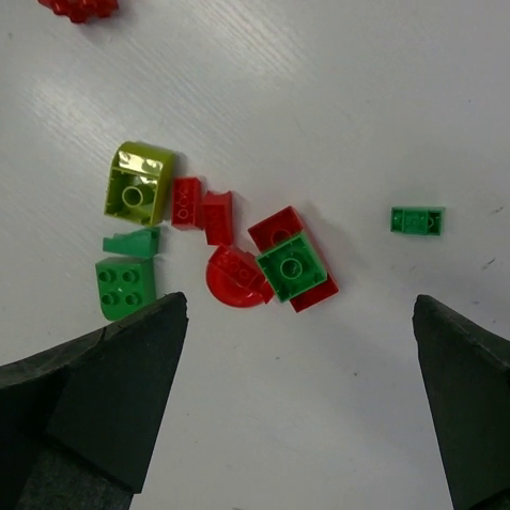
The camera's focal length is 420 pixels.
Is it at most 29 cm in a straight line from the gripper's fingertips to the green brick at (125, 277)? Answer: Yes.
keeping the gripper still, which horizontal direction in the frame should the red lego at (187, 189) go to line up with it? Answer: Right.
Looking at the picture, is the green lego at (141, 168) to the right or to the left of the fingertips? Answer: Left.
When the red lego at (187, 189) is moved to the green brick at (125, 277), is the motion up or down in the image? Answer: Down.
